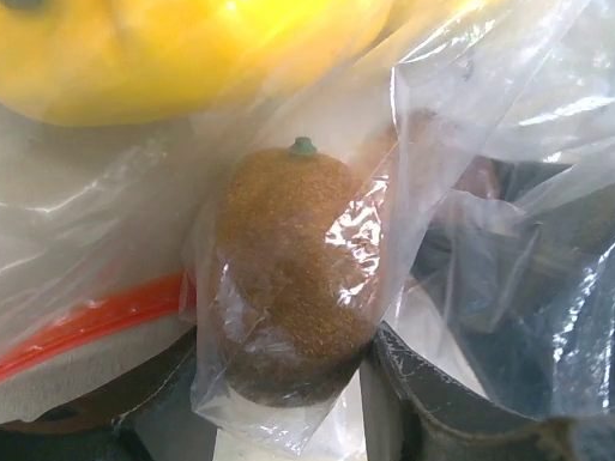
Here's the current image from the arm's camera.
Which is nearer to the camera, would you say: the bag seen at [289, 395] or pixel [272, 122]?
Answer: the bag seen at [289, 395]
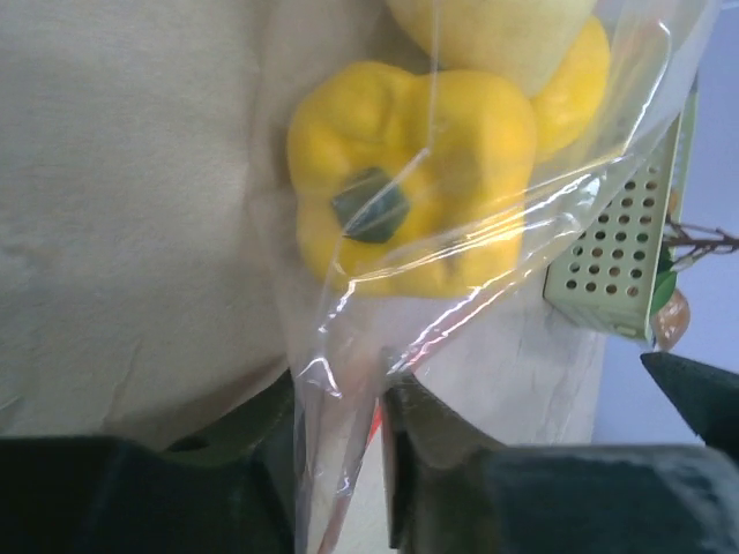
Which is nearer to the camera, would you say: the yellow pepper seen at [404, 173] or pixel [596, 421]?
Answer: the yellow pepper seen at [404, 173]
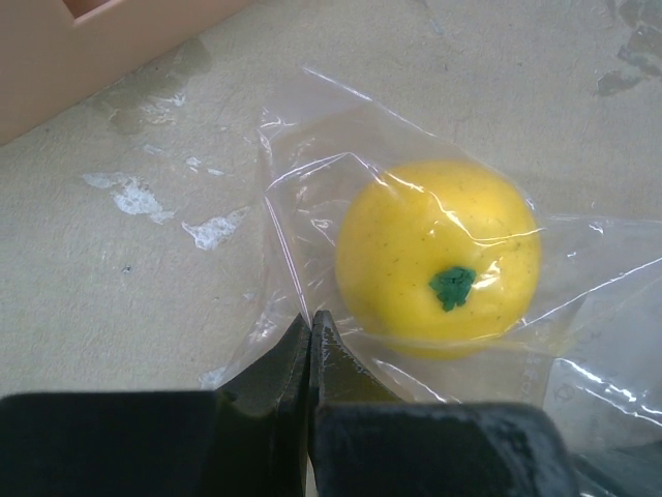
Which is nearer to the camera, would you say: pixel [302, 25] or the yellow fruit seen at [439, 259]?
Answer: the yellow fruit seen at [439, 259]
